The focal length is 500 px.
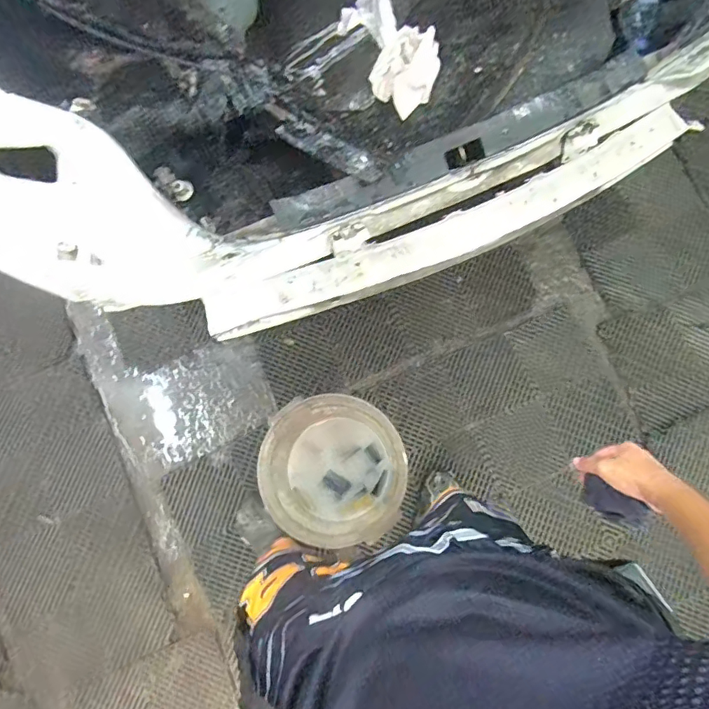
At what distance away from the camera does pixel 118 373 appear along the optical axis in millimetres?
1349

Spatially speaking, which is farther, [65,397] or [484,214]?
[65,397]

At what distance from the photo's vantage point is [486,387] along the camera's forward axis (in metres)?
1.357

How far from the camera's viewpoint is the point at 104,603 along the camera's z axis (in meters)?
1.235

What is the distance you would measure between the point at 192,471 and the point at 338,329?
1.735ft

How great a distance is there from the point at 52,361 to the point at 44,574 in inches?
21.15

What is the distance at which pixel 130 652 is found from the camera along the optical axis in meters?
1.208

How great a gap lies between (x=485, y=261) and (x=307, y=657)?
1141mm

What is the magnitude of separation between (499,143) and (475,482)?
2.802 ft

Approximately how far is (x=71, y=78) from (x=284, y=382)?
2.675ft

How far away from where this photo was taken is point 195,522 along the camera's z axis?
4.236 ft

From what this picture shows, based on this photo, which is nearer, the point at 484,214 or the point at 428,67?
the point at 428,67

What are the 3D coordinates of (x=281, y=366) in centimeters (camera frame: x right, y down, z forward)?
(-19.8, 3.1, 136.7)

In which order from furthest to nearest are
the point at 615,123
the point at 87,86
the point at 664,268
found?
the point at 664,268
the point at 615,123
the point at 87,86

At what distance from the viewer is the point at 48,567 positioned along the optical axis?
125.0cm

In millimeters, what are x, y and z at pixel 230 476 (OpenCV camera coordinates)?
(-321, 317, 1307)

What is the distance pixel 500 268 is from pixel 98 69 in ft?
3.346

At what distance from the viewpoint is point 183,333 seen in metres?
1.365

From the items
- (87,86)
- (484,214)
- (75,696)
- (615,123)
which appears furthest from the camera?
(75,696)

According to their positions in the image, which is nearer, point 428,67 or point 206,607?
point 428,67

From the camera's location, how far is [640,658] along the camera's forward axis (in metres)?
0.284

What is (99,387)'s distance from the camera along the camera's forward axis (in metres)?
1.348

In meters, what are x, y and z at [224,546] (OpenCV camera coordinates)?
(-0.331, 0.488, 1.283)
